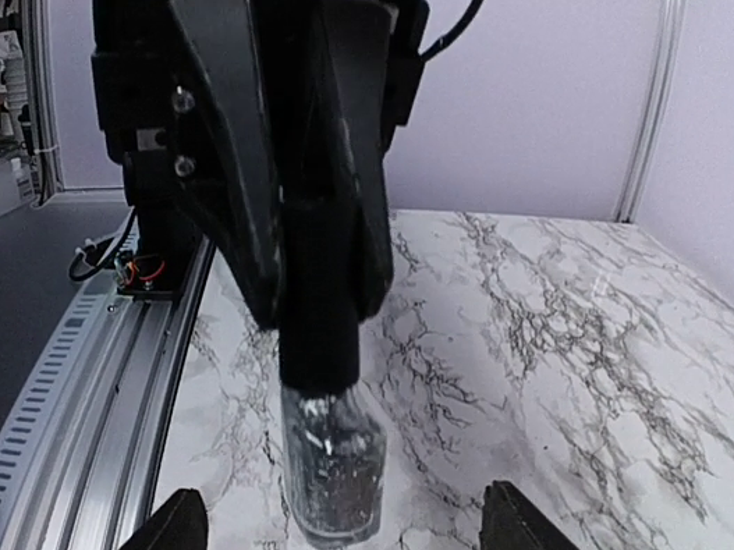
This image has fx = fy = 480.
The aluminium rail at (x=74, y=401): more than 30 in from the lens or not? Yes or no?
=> No
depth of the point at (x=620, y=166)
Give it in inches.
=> About 31.6 in
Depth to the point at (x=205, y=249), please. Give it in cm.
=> About 53.4 cm
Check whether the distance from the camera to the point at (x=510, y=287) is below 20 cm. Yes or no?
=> No
